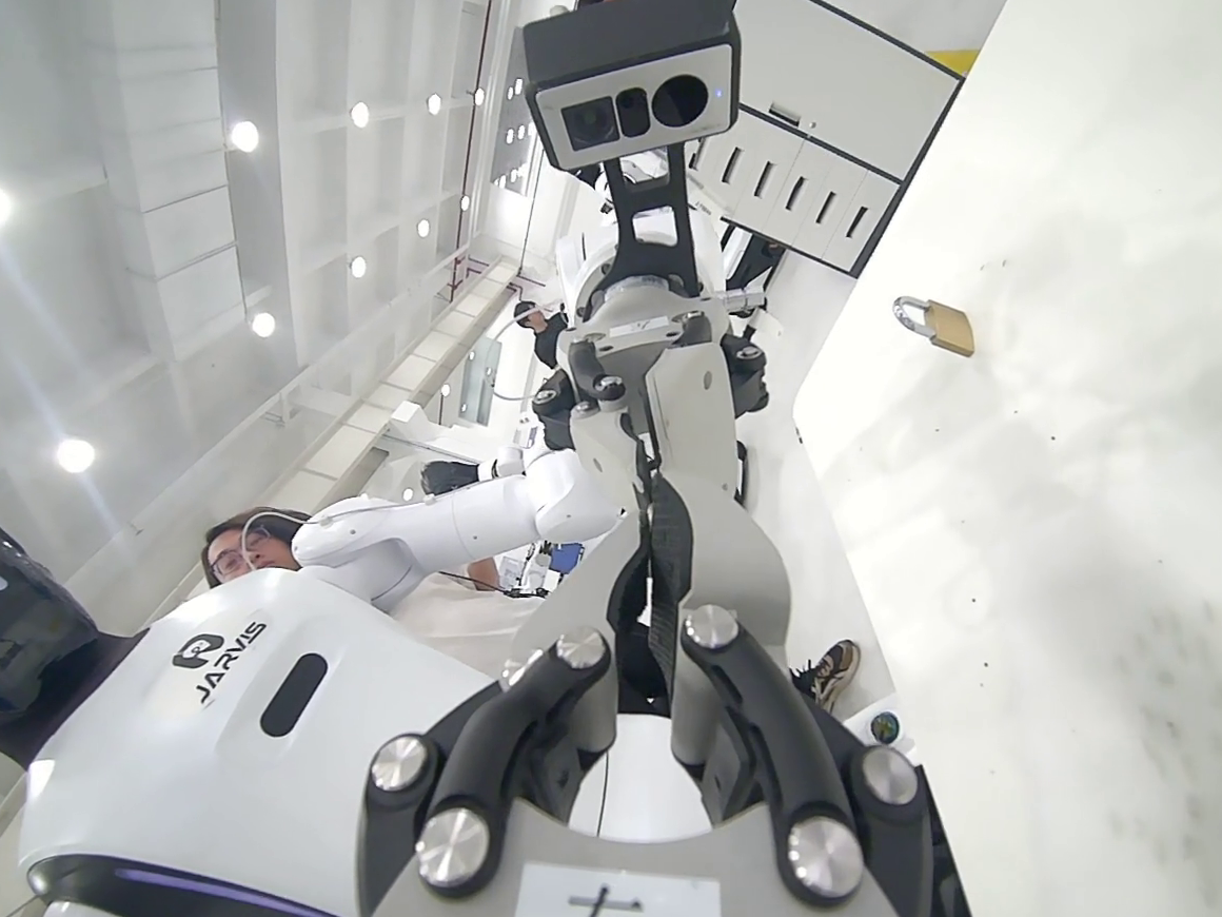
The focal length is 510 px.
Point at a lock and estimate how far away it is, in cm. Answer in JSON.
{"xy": [934, 326], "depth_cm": 37.2}
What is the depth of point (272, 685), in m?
0.368
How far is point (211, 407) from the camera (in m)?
3.965
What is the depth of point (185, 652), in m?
0.364
